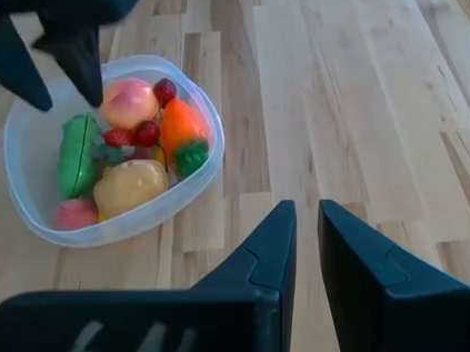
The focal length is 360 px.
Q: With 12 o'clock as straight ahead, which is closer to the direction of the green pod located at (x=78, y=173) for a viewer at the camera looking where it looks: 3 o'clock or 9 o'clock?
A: 9 o'clock
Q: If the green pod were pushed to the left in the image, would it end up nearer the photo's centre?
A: no
